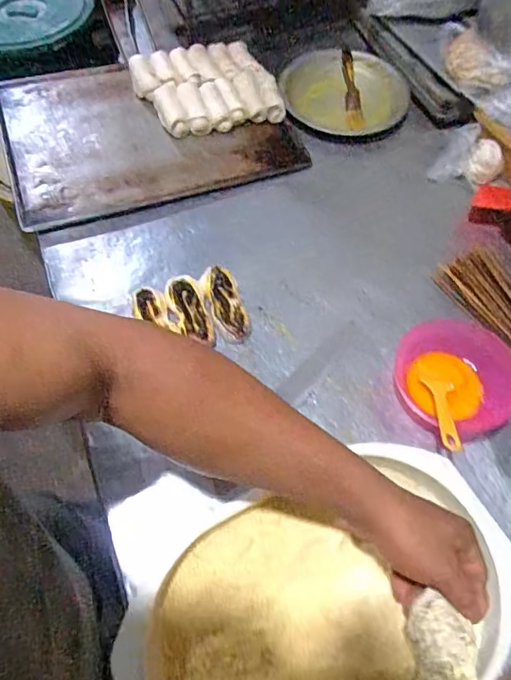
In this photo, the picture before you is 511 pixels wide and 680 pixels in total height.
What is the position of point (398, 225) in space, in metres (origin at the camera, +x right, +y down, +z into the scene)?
(0.212, -0.171, 0.737)

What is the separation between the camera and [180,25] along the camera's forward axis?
106.8 centimetres

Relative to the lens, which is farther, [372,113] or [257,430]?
[372,113]

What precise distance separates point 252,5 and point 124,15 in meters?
0.337

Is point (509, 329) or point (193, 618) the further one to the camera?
point (509, 329)

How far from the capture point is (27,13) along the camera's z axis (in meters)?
1.534

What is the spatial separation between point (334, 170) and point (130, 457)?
0.544 m

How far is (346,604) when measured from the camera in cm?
47.5

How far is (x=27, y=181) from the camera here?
0.724 meters

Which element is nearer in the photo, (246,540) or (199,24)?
(246,540)

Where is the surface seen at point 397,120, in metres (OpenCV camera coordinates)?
(0.239, -0.370, 0.832)

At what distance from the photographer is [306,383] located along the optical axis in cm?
60.8

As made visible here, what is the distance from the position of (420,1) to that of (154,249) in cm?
60.7

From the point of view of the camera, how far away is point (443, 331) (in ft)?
2.054

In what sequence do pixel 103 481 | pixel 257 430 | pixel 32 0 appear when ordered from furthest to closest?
pixel 32 0
pixel 103 481
pixel 257 430

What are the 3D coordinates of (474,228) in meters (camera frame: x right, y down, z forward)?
(0.310, -0.158, 0.704)

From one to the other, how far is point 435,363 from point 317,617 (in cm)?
31.9

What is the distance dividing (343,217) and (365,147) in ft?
0.509

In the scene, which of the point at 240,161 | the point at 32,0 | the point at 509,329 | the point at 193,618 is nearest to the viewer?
the point at 193,618

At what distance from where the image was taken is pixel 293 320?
2.161 feet

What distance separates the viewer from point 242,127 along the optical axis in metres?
0.804

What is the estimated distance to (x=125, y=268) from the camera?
27.09 inches

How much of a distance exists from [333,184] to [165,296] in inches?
13.32
